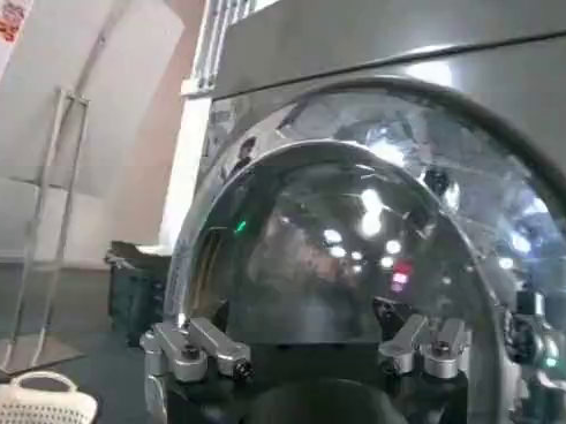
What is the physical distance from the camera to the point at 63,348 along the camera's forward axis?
1.570 m

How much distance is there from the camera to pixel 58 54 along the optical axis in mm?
1356

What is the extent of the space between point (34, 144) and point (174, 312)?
1222 mm

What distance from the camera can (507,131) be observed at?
33.2 centimetres

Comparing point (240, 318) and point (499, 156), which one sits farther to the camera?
point (240, 318)

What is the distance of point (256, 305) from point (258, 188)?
0.555 feet

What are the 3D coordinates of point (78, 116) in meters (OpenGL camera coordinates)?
(-0.817, 0.380, -1.505)

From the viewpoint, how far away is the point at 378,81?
432mm

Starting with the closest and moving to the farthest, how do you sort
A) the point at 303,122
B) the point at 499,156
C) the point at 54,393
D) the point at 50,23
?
the point at 499,156 → the point at 303,122 → the point at 54,393 → the point at 50,23

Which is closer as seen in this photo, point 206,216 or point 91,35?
point 206,216

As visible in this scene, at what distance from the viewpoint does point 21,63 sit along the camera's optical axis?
4.183 ft

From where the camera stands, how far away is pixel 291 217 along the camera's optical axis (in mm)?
513

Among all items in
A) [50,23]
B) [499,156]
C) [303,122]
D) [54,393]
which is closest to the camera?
[499,156]

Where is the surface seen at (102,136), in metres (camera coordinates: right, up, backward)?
(-0.783, 0.326, -1.628)

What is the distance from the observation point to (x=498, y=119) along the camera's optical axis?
341 mm

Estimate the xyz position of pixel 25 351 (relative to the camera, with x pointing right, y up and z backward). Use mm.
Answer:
(-1010, -549, -1457)

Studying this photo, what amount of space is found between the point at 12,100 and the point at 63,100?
0.565 feet

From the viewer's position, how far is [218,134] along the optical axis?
611mm

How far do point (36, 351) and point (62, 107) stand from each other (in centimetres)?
96.3

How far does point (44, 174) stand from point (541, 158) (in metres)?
1.599

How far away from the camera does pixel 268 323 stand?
529 millimetres

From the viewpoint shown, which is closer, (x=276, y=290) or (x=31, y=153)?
(x=276, y=290)

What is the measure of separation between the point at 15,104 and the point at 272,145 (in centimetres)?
126.5
